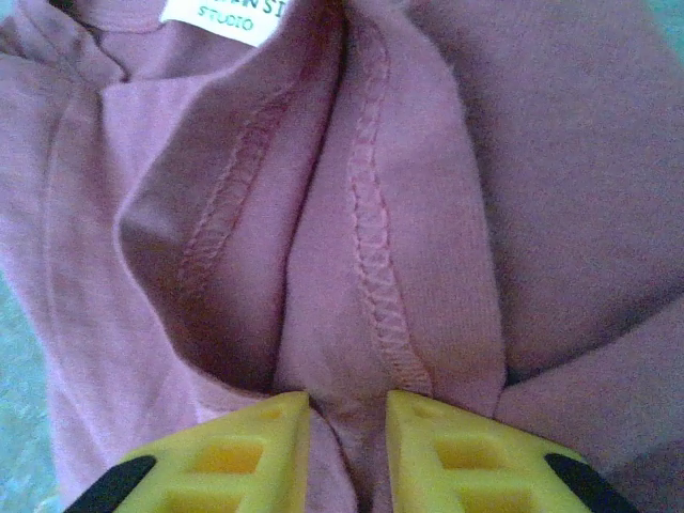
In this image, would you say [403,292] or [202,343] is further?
[202,343]

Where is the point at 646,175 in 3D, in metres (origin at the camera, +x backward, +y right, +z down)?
(-0.072, 0.052, -0.013)

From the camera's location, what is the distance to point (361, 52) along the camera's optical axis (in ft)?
0.29

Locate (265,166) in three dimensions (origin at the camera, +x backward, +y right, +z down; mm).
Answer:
(-102, -20, -21)

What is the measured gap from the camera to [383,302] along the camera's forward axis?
0.08 metres

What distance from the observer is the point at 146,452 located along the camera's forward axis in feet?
0.21

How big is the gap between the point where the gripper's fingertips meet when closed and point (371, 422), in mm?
6

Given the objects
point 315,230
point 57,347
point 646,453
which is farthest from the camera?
point 57,347

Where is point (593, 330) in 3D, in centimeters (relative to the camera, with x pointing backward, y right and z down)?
(-7.7, 4.6, 1.4)

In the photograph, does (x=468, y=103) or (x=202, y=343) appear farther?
(x=202, y=343)

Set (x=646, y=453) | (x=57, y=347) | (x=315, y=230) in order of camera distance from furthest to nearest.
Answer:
(x=57, y=347), (x=315, y=230), (x=646, y=453)

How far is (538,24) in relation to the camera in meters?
0.08

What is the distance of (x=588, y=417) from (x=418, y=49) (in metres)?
0.07

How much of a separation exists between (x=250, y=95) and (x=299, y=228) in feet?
0.11

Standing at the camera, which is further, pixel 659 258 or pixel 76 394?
pixel 76 394

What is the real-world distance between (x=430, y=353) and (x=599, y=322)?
3.1 cm

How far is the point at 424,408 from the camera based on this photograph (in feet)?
0.26

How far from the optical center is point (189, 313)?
0.11 metres

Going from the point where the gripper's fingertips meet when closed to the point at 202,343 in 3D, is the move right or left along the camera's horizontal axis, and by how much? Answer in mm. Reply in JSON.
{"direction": "left", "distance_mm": 39}

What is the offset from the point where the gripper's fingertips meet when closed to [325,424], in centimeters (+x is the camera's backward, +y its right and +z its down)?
(-0.2, -0.5, 0.4)

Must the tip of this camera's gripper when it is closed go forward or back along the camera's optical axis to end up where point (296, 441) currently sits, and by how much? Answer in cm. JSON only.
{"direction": "back", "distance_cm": 2.1}

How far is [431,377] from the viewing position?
0.280ft

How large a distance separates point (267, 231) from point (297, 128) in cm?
2.6

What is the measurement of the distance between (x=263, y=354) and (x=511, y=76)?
0.278 feet

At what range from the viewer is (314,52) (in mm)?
94

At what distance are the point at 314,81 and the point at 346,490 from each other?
9.4 cm

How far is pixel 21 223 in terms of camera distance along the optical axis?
145mm
